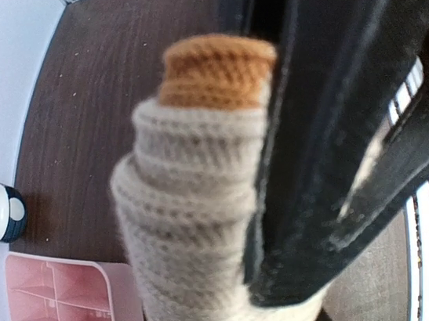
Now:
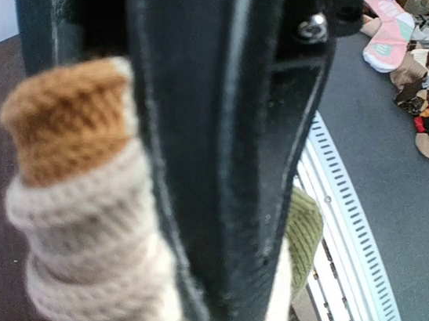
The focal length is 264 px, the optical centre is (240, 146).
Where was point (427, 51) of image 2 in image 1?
out of view
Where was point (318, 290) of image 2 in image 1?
[417, 279]
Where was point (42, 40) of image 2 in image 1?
moved
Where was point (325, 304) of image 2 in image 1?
[419, 298]
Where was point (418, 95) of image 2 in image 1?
out of view
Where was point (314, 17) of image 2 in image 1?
moved
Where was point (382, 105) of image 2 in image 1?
out of view
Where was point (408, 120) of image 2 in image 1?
out of view
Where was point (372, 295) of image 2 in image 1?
out of view
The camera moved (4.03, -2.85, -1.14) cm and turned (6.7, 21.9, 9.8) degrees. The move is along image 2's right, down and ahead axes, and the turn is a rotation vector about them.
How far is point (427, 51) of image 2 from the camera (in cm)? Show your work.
In image 1: out of view, so can't triangulate
Estimated depth ≈ 49.9 cm
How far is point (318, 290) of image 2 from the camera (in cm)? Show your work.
In image 1: (417, 279)
Lens distortion: too large to triangulate
Estimated depth ≈ 32.7 cm
